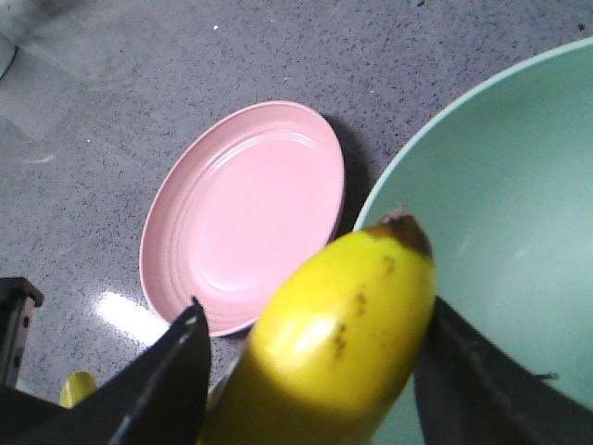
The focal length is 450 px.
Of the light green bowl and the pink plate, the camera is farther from the pink plate.
